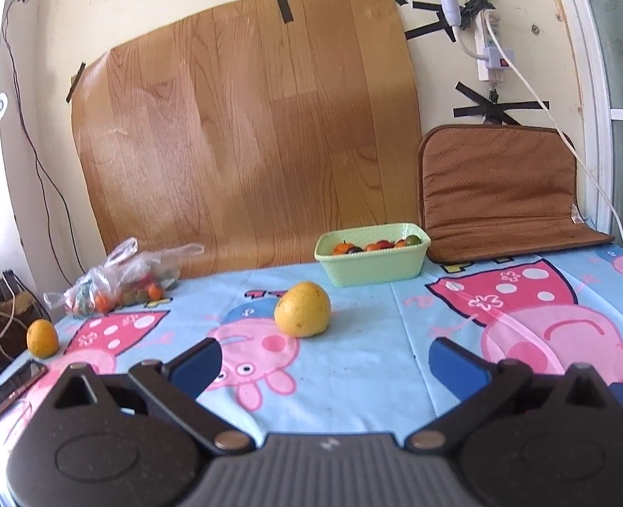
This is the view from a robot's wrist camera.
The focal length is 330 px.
distance camera pixel 347,41
Give it in cm. Digits only.
51.4
how far away is pixel 301,492 from pixel 498,302
Give it in cm. Digits only.
38.0
Pixel 301,492 nearer to the lens than pixel 498,302? True or false?
true
What's the range from the camera to pixel 507,177, in cm? Digits only.
55.7
What distance separates pixel 419,55 from the camera, in cm? Digits only.
52.2
camera to pixel 276,179 distance pls
Give it in cm. Digits only.
62.0
